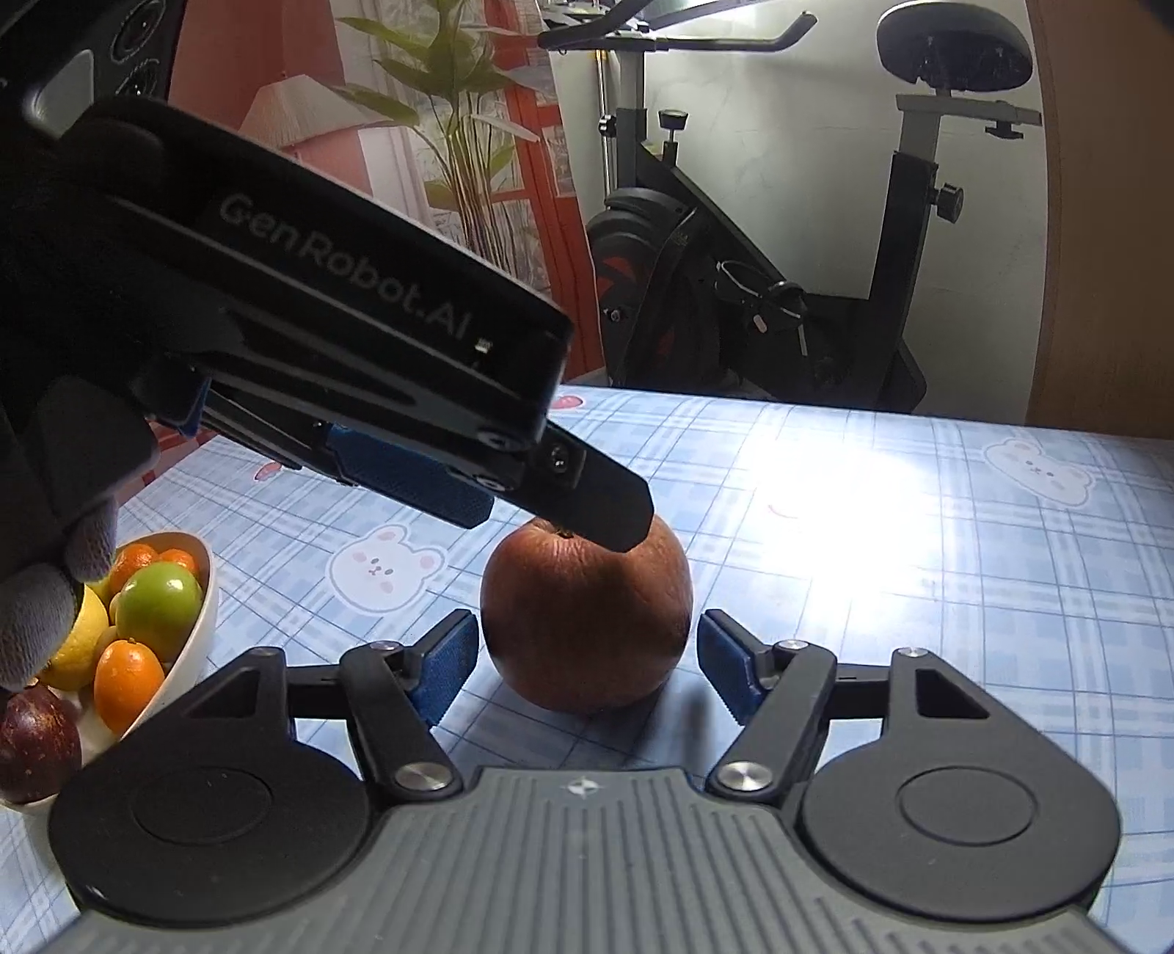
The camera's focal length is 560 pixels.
[request] Which way should the green fruit at [161, 601] be pushed to move it toward the middle of the photo, right or left?
[reply] right
[request] Suppose the green fruit at [161, 601] and the red apple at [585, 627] swapped spots. In the image, which side of the red apple would the green fruit at [161, 601] then be on: right or left?
[reply] right
